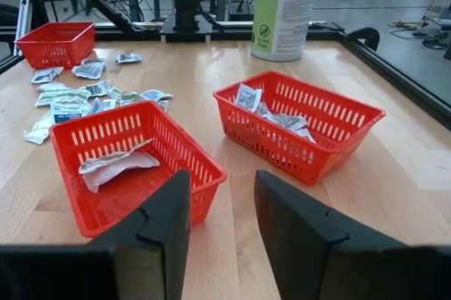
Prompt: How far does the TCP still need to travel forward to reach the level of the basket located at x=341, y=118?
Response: 0.221 m.

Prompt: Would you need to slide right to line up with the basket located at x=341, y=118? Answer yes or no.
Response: Yes.

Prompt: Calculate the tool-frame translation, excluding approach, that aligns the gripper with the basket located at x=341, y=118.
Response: Right: 0.160 m, down: 0.039 m.

